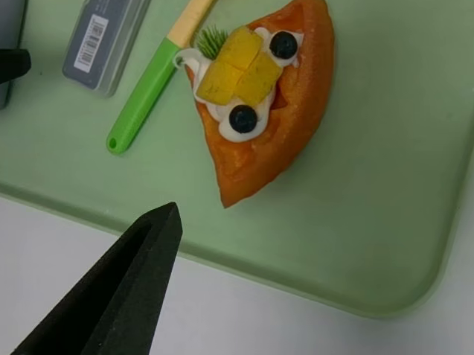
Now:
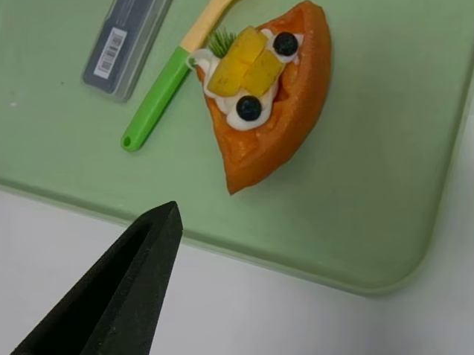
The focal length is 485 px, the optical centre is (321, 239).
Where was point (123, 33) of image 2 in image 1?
[104, 21]
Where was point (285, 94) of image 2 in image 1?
[283, 102]
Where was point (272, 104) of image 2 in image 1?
[269, 113]
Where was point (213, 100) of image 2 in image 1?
[204, 106]
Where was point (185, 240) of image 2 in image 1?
[181, 249]
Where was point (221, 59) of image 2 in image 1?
[211, 61]
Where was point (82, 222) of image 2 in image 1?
[71, 228]
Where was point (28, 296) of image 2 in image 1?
[16, 304]
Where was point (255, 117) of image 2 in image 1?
[250, 128]
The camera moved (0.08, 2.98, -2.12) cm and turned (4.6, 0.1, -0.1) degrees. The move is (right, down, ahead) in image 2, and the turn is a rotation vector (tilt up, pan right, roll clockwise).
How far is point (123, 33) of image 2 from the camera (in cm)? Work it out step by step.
Match in image 1: (104, 21)
Lens distortion: small
Without the rotation = (104, 21) rotated by (-4.6, -0.1, 0.1) degrees = (110, 66)
Disparity in y = 66 - 33 = 33 px
Pixels from centre = 66 - 239 = -173 px
Depth = (focal length * move down - pixels from centre * move ahead) / disparity = (485 * 2.98 - (-173) * (-2.12)) / 33 = (1445.3 - 366.76) / 33 = 1078.54 / 33 = 32.7 cm
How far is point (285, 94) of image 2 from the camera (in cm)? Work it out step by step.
Match in image 1: (283, 102)
Lens distortion: small
Without the rotation = (283, 102) rotated by (-4.6, -0.1, 0.1) degrees = (283, 143)
Disparity in y = 143 - 94 = 49 px
Pixels from centre = 143 - 239 = -96 px
Depth = (focal length * move down - pixels from centre * move ahead) / disparity = (485 * 2.98 - (-96) * (-2.12)) / 49 = (1445.3 - 203.52) / 49 = 1241.78 / 49 = 25.3 cm
